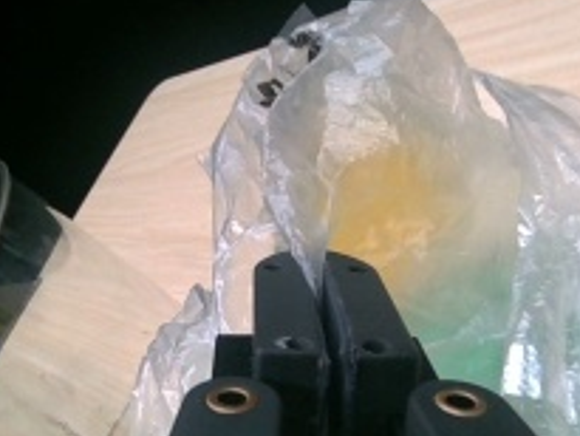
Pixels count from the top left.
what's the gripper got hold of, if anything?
some thin clear plastic
So how far away from us is the bag located at (442, 199) in this picture? A rough figure will do. Tell me briefly.
Somewhere near 15 centimeters.
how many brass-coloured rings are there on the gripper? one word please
two
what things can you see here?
there's a crinkly clear plastic bag with something yellow and green showing through it, a black gripper, a light wood table and part of a see-through object on the left.
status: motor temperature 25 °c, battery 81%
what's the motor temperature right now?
the motor temperature is 25 °c.
